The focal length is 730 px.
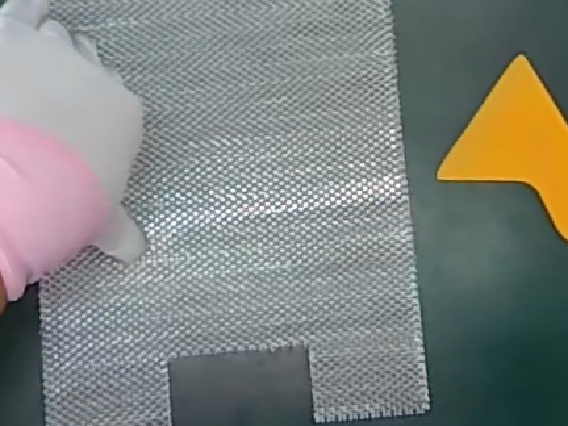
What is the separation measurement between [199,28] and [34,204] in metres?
0.175

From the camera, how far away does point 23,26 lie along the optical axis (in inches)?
12.50

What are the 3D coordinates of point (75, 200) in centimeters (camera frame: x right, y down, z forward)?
(-8.5, -0.5, 29.3)

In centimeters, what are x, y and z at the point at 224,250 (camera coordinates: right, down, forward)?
(-3.3, 2.0, 39.8)

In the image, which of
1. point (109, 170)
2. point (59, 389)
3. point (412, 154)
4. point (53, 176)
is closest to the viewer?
point (53, 176)

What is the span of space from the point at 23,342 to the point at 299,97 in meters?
0.197

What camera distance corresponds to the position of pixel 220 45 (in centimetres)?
41.2

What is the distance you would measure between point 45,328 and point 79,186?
112 mm

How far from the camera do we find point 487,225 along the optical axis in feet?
1.387

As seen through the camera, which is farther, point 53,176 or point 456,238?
point 456,238

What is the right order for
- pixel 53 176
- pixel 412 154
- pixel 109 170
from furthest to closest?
pixel 412 154
pixel 109 170
pixel 53 176

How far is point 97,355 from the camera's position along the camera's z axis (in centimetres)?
37.8

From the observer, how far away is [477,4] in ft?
1.415

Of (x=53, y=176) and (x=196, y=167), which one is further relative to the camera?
(x=196, y=167)

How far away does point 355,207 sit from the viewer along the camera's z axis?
1.338ft

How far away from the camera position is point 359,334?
15.68 inches

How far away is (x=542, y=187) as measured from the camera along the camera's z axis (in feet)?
1.380

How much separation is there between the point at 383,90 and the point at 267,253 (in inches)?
4.36

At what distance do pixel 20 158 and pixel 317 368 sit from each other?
198 mm

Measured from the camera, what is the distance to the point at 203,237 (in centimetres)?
39.6

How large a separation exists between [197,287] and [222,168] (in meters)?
0.067

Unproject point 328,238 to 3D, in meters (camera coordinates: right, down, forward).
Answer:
(0.023, 0.014, 0.406)

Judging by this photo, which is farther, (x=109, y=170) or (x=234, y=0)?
(x=234, y=0)
